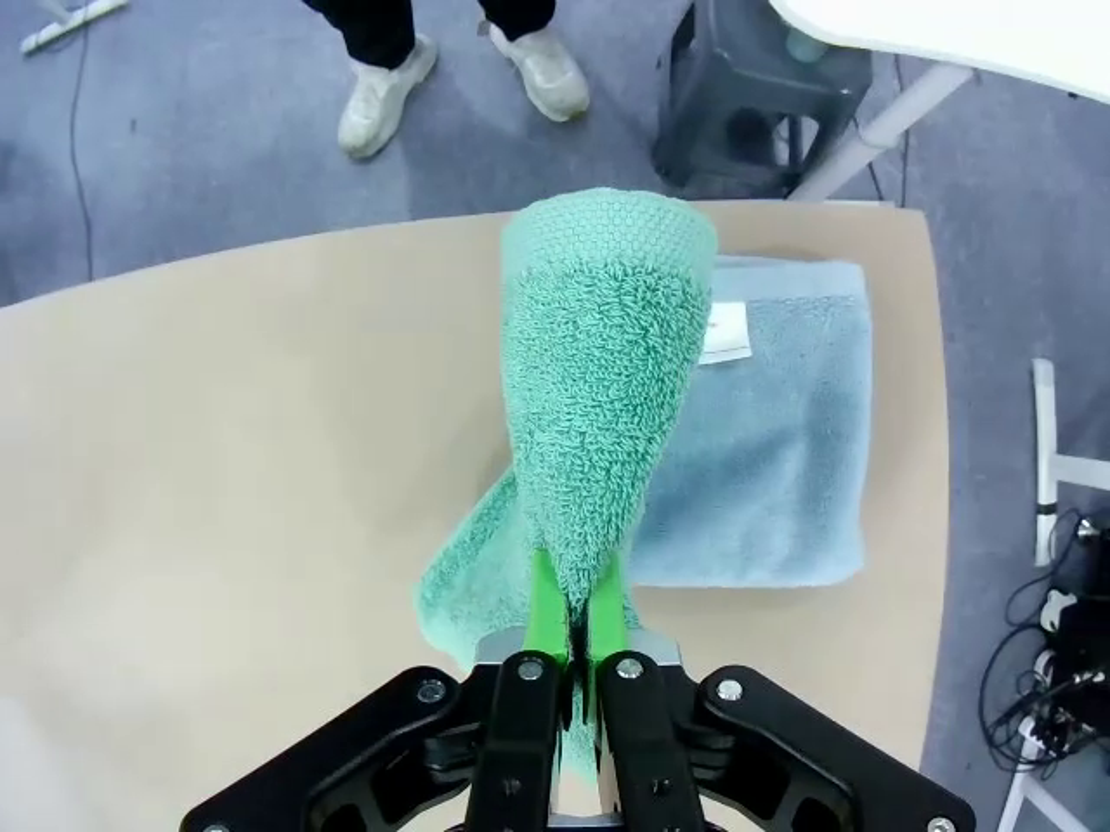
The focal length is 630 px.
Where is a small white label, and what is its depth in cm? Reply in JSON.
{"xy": [725, 333], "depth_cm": 32.5}
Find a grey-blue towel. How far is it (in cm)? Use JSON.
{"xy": [757, 484], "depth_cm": 32.1}
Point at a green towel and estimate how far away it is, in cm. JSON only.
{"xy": [607, 267], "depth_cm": 14.8}
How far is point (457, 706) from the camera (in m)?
0.098
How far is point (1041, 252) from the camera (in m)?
1.182
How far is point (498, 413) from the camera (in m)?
0.349
